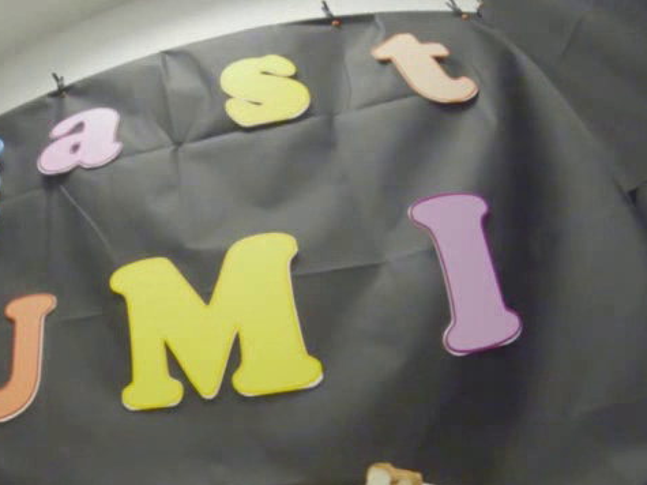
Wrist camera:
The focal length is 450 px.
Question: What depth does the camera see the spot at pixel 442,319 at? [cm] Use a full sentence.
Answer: The camera depth at the spot at pixel 442,319 is 77.7 cm.

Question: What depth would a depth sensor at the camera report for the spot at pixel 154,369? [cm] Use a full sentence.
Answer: Measured from the camera, the spot at pixel 154,369 is 73.5 cm away.

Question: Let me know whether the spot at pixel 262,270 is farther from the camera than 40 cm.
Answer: Yes

